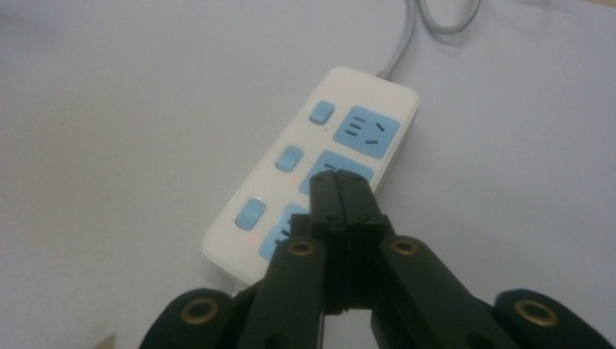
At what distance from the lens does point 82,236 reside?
0.674ft

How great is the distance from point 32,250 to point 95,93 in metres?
0.139

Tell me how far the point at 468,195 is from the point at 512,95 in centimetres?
10.6

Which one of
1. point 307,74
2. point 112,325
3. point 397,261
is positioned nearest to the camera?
point 397,261

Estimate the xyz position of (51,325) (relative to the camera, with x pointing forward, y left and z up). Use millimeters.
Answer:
(179, 146, -85)

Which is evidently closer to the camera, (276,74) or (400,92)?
(400,92)

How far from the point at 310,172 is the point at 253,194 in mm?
36

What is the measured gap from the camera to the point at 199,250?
7.79 inches

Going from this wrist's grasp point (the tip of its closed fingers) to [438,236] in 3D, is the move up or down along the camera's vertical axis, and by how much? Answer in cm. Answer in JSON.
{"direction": "down", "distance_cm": 3.0}

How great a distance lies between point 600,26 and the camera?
0.950 feet

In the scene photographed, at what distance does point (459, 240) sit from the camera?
195mm

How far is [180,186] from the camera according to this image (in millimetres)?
222

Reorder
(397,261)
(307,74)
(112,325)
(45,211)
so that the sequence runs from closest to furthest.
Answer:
(397,261) → (112,325) → (45,211) → (307,74)

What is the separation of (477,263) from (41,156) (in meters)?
0.317

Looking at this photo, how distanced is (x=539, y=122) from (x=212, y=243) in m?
0.249

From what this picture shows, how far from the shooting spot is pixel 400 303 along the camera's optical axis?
6.1cm

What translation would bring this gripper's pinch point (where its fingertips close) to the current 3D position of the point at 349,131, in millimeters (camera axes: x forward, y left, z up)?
(90, -18, 36)

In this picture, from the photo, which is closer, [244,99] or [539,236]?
[539,236]

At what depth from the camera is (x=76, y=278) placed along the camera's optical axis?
0.629 feet

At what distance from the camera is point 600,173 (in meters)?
0.214

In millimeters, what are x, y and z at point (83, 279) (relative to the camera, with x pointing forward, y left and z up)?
(191, 136, -64)

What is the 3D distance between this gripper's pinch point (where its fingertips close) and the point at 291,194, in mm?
72

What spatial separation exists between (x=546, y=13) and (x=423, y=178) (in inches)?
9.22

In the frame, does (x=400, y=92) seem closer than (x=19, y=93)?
Yes

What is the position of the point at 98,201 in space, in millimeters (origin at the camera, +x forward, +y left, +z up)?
(218, 146, -18)

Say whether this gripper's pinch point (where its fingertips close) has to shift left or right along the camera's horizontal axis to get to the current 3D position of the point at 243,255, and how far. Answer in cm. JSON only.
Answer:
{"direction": "left", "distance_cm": 4.2}

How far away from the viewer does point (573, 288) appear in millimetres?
178
